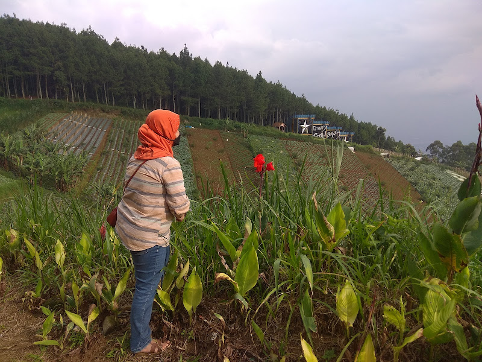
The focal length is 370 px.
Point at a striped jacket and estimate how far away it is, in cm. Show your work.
Location: (150, 203)
Edges: (135, 250), (166, 157)
Size in the image = sqrt((166 - 135)^2 + (250 - 157)^2) = 98 px
Physical size ≈ 62.7 cm
Depth = focal length * physical size / size in the image = 370 * 62.7 / 98 = 236.7 cm
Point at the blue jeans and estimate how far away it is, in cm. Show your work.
Location: (145, 292)
Edges: (135, 352), (153, 246)
Size in the image = sqrt((153 - 135)^2 + (352 - 246)^2) = 108 px
Physical size ≈ 69.4 cm
Depth = focal length * physical size / size in the image = 370 * 69.4 / 108 = 237.8 cm
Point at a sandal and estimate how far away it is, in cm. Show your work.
Location: (155, 348)
Edges: (136, 355), (170, 342)
Size in the image = sqrt((170 - 136)^2 + (355 - 342)^2) = 36 px
Physical size ≈ 23.9 cm
Depth = focal length * physical size / size in the image = 370 * 23.9 / 36 = 245.6 cm
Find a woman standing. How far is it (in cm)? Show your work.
Location: (150, 218)
Edges: (141, 352), (159, 109)
Size in the image = sqrt((159 - 141)^2 + (352 - 109)^2) = 244 px
Physical size ≈ 156.5 cm
Depth = focal length * physical size / size in the image = 370 * 156.5 / 244 = 237.3 cm
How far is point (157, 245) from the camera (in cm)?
236.0
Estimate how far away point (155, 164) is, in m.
2.33
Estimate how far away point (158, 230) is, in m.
2.36
